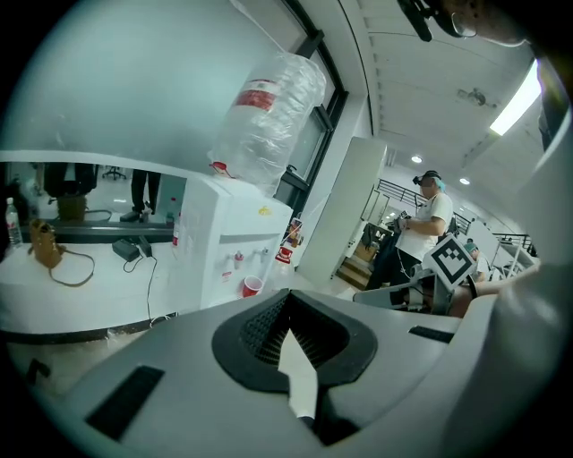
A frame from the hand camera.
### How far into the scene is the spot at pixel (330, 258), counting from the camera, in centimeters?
153.0 cm

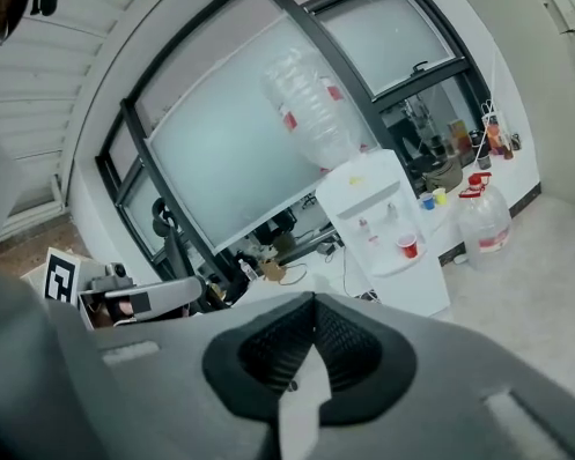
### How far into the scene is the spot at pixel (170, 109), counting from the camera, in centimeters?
120.8 cm

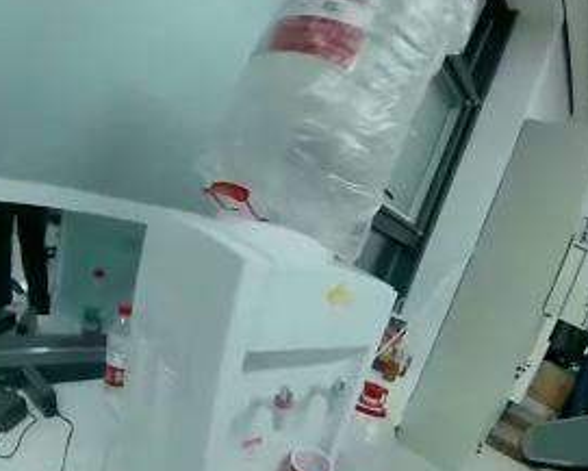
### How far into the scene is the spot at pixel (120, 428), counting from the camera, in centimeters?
62.4 cm

